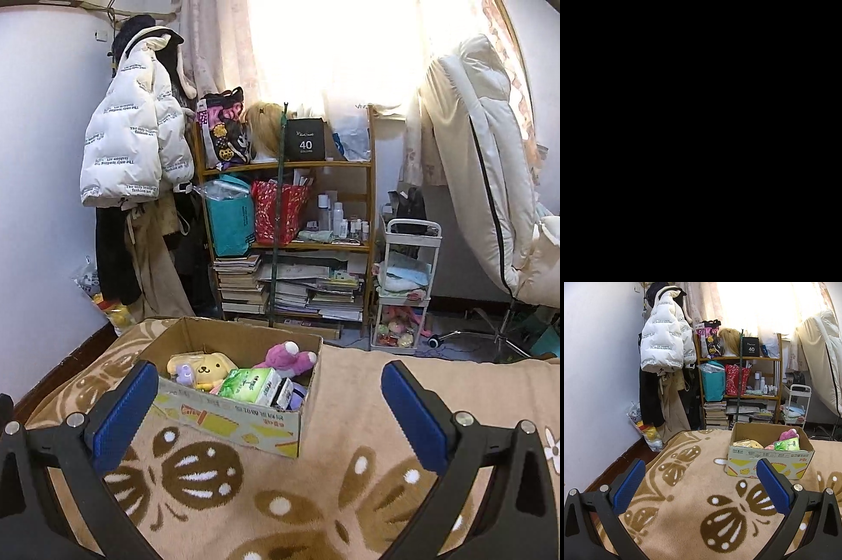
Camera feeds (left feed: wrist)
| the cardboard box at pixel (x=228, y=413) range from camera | 283 millimeters |
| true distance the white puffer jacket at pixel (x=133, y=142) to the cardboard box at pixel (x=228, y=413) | 838 millimeters |
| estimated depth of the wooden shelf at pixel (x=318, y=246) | 1029 millimeters |
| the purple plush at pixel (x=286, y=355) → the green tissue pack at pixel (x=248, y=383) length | 72 millimeters |
